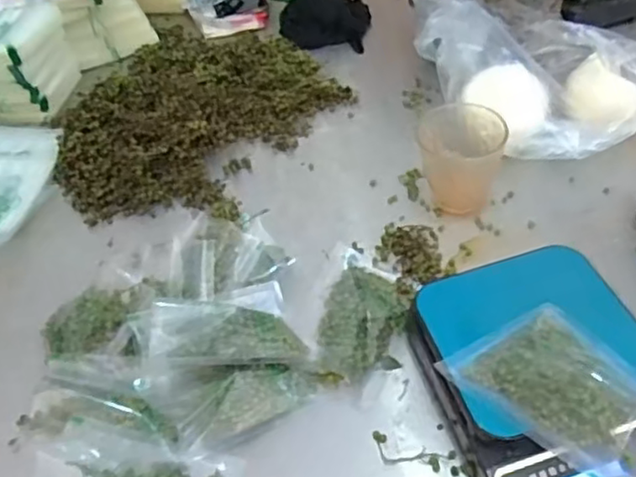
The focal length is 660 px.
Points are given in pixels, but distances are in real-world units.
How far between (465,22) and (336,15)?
0.898ft

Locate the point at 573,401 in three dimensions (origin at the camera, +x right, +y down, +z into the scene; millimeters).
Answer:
(164, 105, 421)

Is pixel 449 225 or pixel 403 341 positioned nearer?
pixel 403 341

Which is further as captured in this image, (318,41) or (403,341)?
(318,41)

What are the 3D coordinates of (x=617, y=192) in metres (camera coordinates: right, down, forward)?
(0.294, -0.045, 0.645)

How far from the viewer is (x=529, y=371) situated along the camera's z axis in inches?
17.26

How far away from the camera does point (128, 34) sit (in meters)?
0.92

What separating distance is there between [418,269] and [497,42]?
24.7cm

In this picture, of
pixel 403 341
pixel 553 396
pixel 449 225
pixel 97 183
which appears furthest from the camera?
pixel 97 183

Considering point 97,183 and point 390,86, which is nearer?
point 97,183

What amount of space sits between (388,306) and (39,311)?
330 millimetres

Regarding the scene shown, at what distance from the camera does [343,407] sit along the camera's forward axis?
0.53 metres

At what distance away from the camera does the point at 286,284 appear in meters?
0.62

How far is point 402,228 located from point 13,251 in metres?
0.39

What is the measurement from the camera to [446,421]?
0.51m

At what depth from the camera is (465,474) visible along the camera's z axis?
1.553 ft

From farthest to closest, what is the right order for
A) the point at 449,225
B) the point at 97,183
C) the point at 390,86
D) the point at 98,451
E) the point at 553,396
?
1. the point at 390,86
2. the point at 97,183
3. the point at 449,225
4. the point at 98,451
5. the point at 553,396

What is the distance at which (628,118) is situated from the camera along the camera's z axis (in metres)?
0.62

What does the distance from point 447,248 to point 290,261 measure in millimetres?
150

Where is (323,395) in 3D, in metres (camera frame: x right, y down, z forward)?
(0.005, 0.127, 0.536)

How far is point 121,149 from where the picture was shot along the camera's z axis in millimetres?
726

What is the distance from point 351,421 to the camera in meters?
0.52

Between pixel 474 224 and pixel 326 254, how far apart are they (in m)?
0.15
